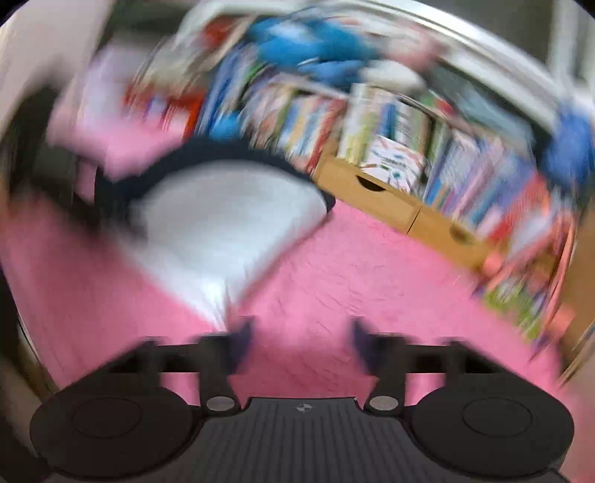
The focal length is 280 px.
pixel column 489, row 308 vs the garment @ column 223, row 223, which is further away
Pixel column 489, row 308.
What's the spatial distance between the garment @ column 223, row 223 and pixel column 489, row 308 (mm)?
456mm.
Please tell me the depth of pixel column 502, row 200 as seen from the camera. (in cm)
52.6cm.
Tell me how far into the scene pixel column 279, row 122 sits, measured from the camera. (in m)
0.651m.
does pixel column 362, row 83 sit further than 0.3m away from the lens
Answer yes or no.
Yes.
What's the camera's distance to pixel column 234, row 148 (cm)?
38.7cm.
